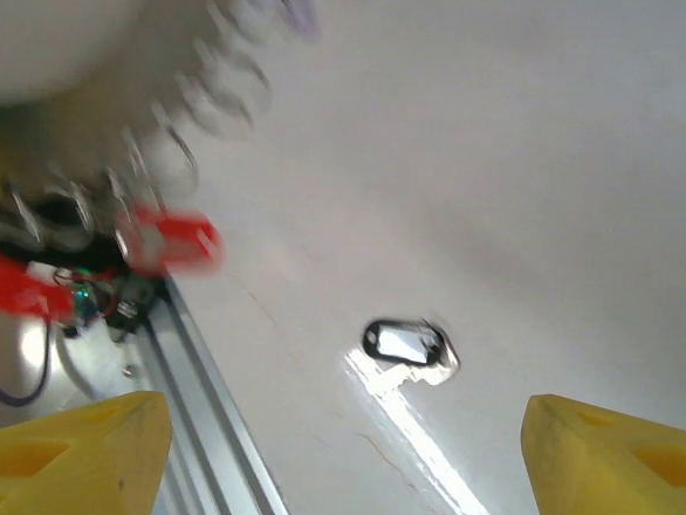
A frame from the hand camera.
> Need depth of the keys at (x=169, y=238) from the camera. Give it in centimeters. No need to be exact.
About 15 cm
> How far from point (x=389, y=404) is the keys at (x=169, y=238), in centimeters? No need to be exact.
About 15 cm
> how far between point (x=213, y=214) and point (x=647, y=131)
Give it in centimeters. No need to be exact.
About 29 cm
